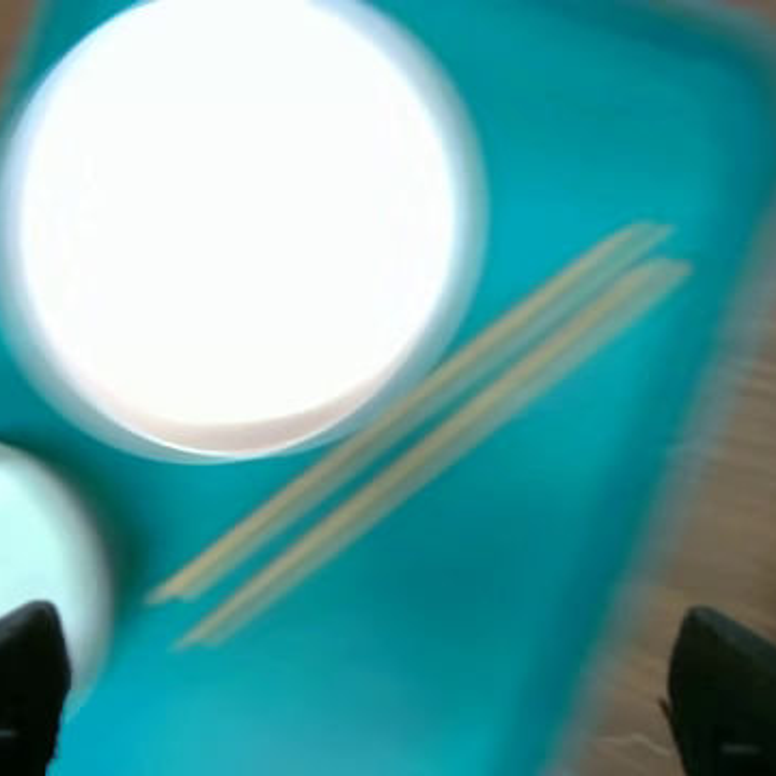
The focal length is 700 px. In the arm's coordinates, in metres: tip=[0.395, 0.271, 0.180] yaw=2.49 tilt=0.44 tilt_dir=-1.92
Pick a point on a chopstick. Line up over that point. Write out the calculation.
Chopstick: pixel (647, 283)
Going straight down, the gripper lands at: (434, 470)
Error right in the image ≈ 0.082 m
Error up in the image ≈ 0.074 m
Image right, in the arm's axes = (cos(yaw), sin(yaw)) = (cos(2.49), sin(2.49)) = (-0.795, 0.606)
Image up, in the arm's axes = (-sin(yaw), cos(yaw)) = (-0.606, -0.795)
Move = error right * image right + error up * image up = 0.082 * (-0.795, 0.606) + 0.074 * (-0.606, -0.795) = (-0.110, -0.009) m
Goal = tip + move = (0.395, 0.271) + (-0.110, -0.009) = (0.285, 0.262) m
Distance to move = sqrt((-0.110)^2 + (-0.009)^2) = 0.110 m
Already lined up (within 0.02 m)? 0.110 >= 0.02, so no
